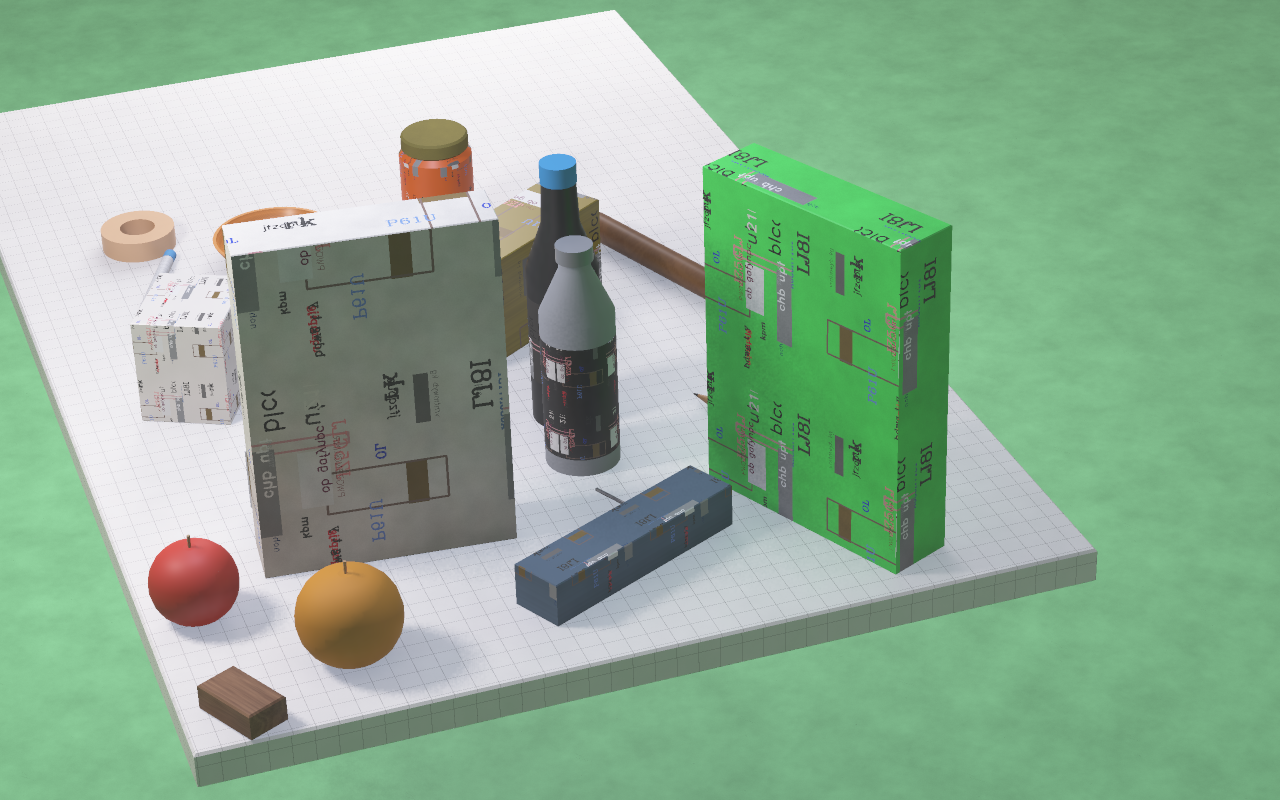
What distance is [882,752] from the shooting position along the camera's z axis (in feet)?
10.51

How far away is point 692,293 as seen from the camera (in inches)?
109.22

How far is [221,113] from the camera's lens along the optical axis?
3.13 meters

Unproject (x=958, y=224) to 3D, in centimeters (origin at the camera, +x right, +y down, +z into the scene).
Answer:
(42.8, -23.6, 420.9)

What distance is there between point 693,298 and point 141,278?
1.647 ft

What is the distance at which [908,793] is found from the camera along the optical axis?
3144 millimetres

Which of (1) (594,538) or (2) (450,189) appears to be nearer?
(1) (594,538)

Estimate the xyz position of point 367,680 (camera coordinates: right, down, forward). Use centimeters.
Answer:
(-19.8, 20.4, 228.0)

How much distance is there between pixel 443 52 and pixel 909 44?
1.61m

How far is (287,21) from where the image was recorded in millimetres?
4864

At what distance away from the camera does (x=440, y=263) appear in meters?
2.30

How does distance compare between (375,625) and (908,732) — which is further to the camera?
(908,732)

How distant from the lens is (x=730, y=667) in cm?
334.1

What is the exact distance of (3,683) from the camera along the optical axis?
335.4 cm

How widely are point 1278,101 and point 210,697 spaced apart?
266.4 centimetres

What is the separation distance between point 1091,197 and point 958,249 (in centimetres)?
24.0

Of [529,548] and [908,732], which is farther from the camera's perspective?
[908,732]

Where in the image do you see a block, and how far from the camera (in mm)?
[242,702], 2223 mm
